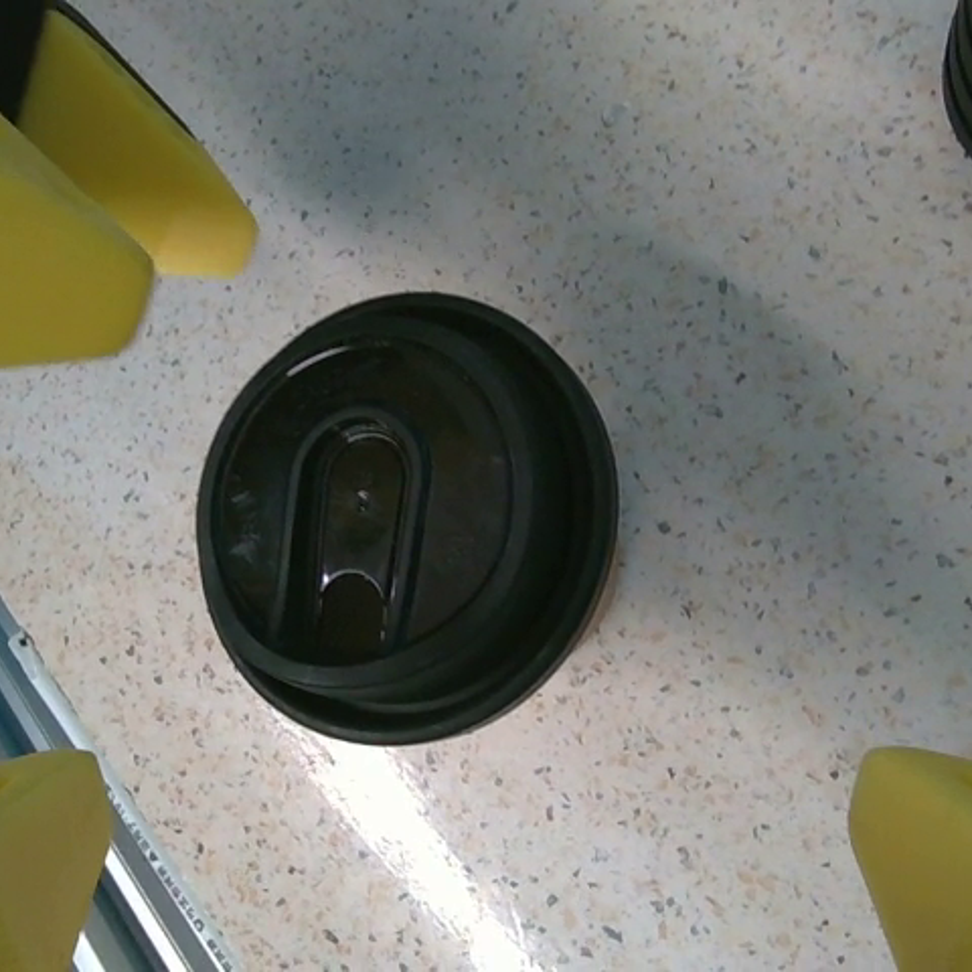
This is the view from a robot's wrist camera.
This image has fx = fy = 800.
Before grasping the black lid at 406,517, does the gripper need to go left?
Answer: Yes.
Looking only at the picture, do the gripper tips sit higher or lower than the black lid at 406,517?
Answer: In the picture, the gripper tips appear lower than the black lid at 406,517.
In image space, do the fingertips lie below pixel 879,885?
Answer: No.
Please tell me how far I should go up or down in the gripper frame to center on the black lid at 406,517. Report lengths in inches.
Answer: Around 0.3 inches up, I think.
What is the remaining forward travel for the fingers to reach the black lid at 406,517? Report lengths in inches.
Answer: 2.2 inches along the approach axis.
